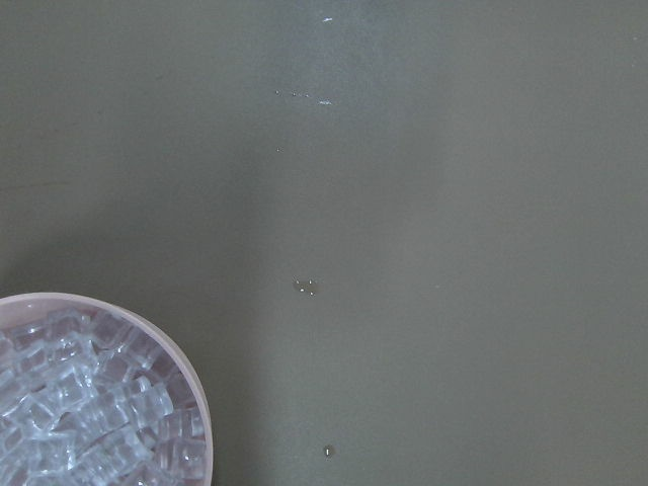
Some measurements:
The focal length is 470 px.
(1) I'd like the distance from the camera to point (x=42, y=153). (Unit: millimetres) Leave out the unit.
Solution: 379
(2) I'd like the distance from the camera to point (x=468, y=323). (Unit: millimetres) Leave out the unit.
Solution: 391
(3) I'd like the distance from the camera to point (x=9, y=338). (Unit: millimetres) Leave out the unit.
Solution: 321
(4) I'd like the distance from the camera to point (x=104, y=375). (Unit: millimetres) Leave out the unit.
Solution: 316
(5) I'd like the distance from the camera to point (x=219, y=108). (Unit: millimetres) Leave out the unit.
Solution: 388
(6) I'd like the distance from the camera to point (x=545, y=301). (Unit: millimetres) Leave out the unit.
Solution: 395
